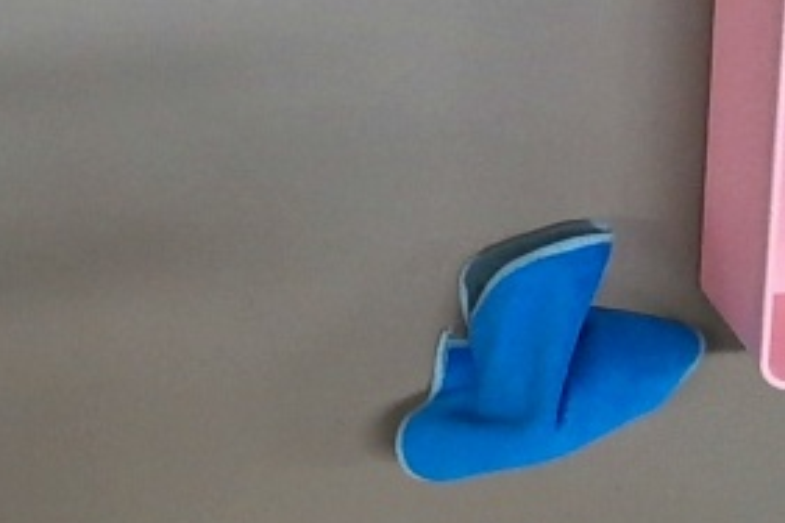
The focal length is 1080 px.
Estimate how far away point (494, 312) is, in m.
0.598
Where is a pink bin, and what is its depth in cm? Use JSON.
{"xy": [744, 43], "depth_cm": 55.2}
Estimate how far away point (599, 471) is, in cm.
67.0
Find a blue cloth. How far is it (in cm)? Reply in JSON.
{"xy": [546, 374], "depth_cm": 57.0}
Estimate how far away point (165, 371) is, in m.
0.655
